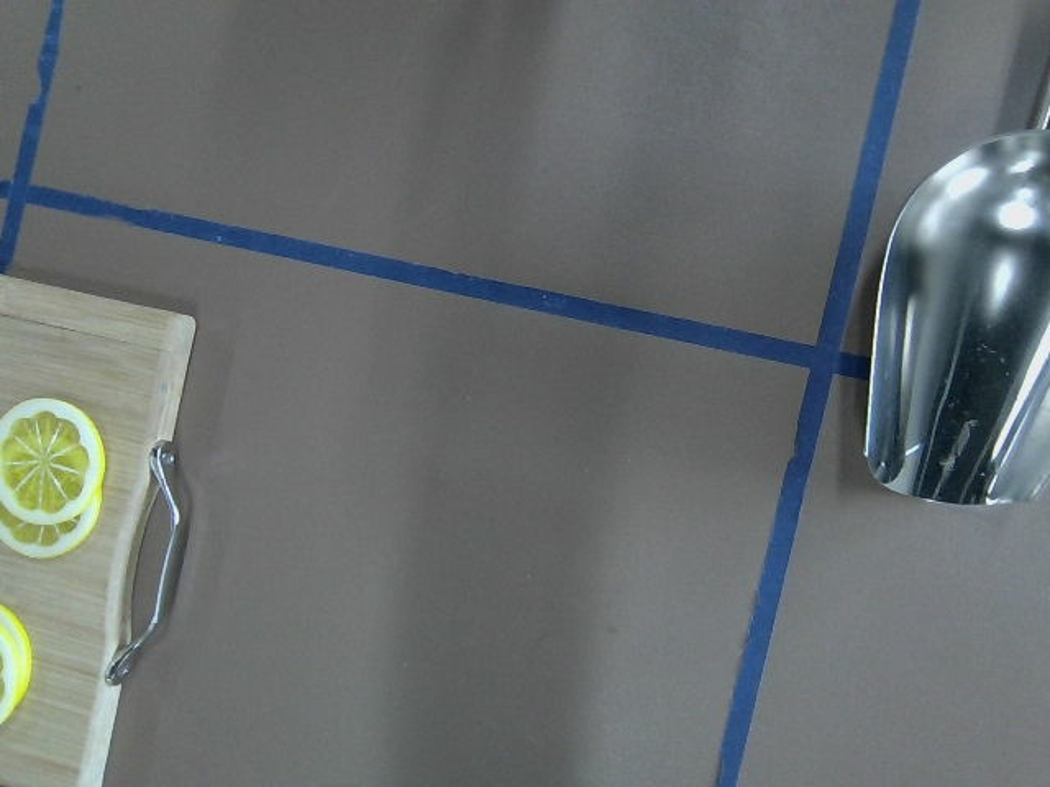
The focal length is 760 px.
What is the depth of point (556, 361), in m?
0.346
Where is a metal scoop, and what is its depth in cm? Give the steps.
Pixel: (968, 327)
Edge pixels: (957, 156), (957, 504)
Size in pixels = 504 - 156 = 348 px
True size ≈ 13.8 cm
Depth = focal length × true size / size in pixels = 760 × 13.8 / 348 = 30.1 cm
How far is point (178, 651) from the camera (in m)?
0.369
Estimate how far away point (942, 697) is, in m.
0.322
